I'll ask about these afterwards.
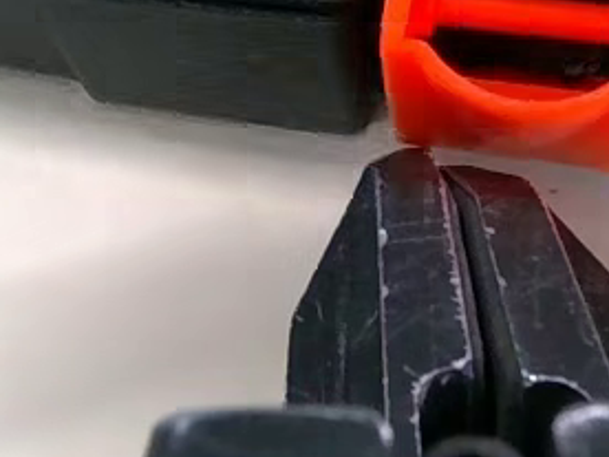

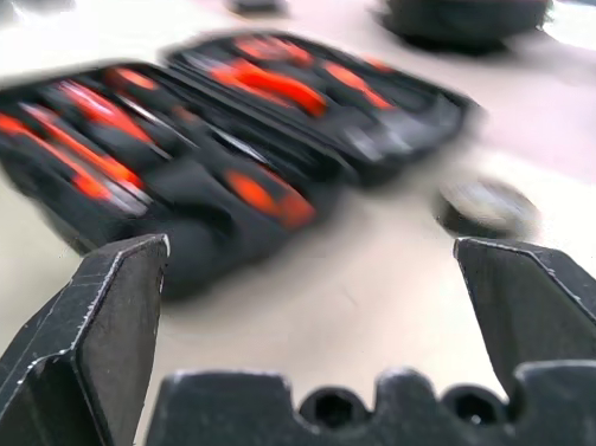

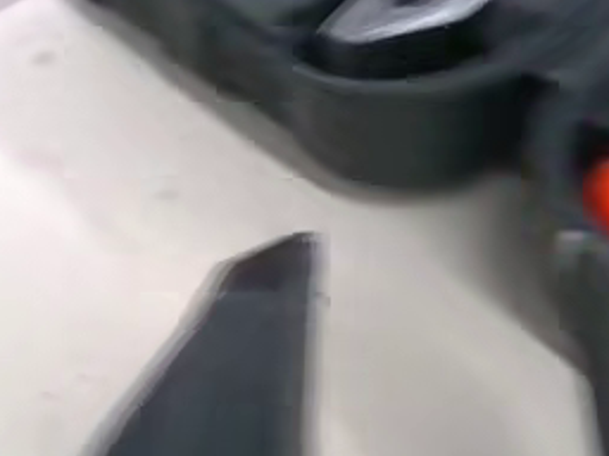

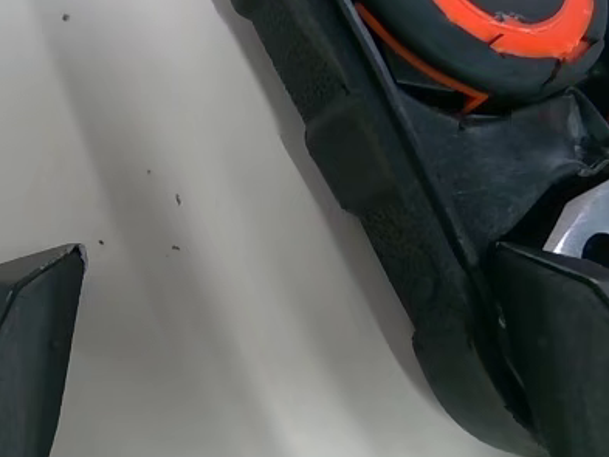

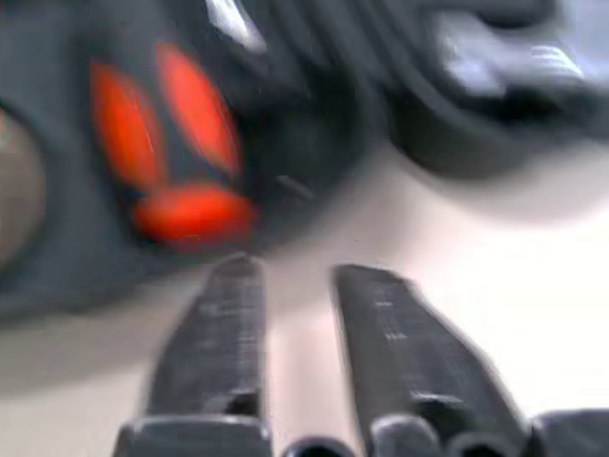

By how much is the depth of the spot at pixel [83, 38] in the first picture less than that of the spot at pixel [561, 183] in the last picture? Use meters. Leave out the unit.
0.050

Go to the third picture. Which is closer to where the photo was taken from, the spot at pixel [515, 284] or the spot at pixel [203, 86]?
spot at pixel [515, 284]

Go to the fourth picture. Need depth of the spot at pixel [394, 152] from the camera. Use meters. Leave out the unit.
0.097

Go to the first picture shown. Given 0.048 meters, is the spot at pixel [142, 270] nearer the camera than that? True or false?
false

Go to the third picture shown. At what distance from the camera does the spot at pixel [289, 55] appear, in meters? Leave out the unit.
0.169

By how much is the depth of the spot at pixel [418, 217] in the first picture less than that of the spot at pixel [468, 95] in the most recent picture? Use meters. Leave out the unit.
0.065

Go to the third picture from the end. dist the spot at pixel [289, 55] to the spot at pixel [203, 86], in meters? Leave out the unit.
0.037

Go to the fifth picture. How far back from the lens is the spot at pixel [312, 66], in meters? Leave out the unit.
0.142

